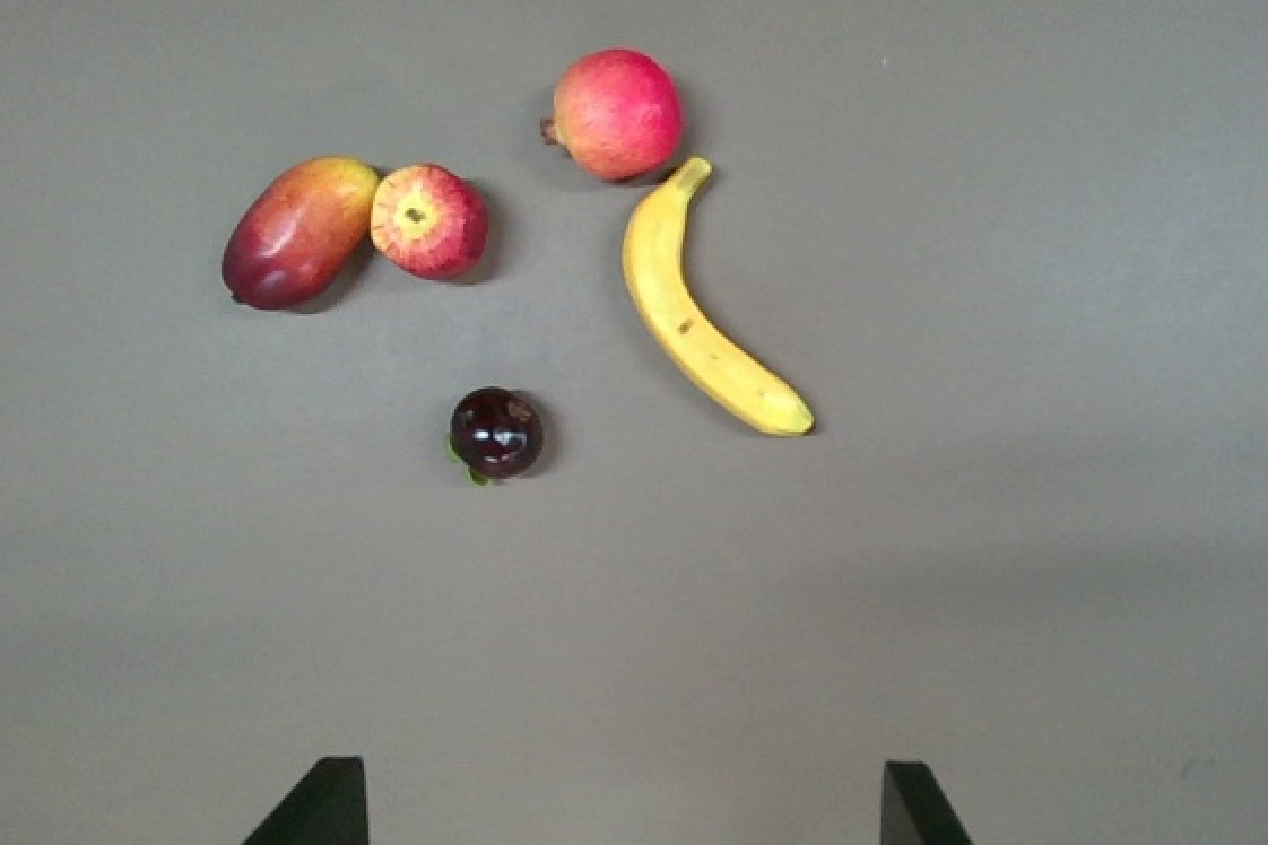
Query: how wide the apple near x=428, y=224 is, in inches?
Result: 2.7 inches
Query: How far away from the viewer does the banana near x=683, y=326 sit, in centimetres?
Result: 55.8 centimetres
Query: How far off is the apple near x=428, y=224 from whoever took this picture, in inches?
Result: 21.0 inches
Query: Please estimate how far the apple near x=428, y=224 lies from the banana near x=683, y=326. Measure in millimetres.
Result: 168 millimetres
